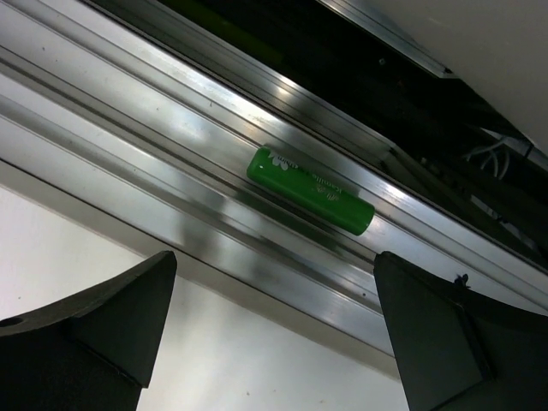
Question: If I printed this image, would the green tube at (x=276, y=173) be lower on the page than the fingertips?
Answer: No

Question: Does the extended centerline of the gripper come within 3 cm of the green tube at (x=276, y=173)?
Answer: Yes

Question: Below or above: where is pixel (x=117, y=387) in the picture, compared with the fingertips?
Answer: Below

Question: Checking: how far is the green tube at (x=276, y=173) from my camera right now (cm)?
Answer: 17

